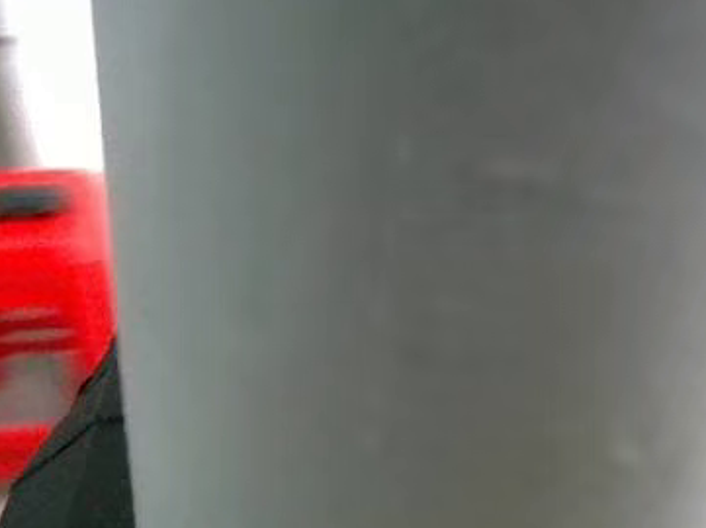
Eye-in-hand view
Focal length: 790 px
Q: Estimate the camera's range to the point at (90, 507). Reply in plain English.
A: It's about 6.6 centimetres away.
Q: Estimate the camera's range to the point at (71, 511). Reply in plain English.
A: Roughly 6.6 centimetres.
Q: How far from the camera would you say the point at (458, 110) is? Reply in plain English.
A: It's roughly 4.5 centimetres from the lens.
Q: The point at (394, 163) — depth? Reply in plain English.
A: Its depth is about 4.6 centimetres.
Q: please estimate depth for the point at (542, 26)
Reply in plain English.
A: That's 4.3 centimetres.
Q: What's the camera depth reading for the point at (386, 292)? Reply in plain English.
A: I'd estimate 4.9 centimetres.
Q: Can you tell how far the point at (159, 32) is from the camera? Reply in plain English.
A: The camera is 4.7 centimetres from the point at (159, 32).
Q: Please give distance of the point at (386, 292) from the point at (90, 507). Reply in plain English.
A: Estimated: 3.5 centimetres.
